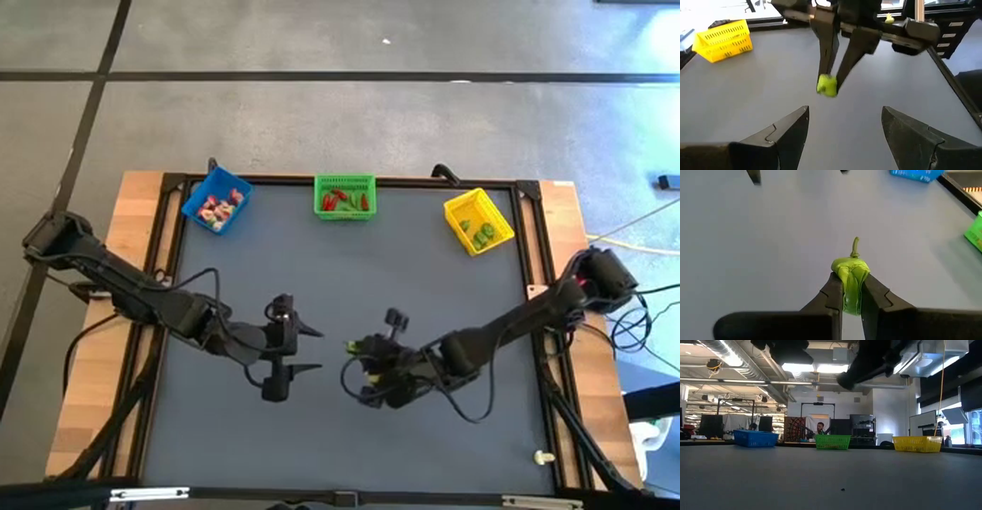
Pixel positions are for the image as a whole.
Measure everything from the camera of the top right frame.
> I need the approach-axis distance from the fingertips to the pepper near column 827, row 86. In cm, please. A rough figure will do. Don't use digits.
six centimetres
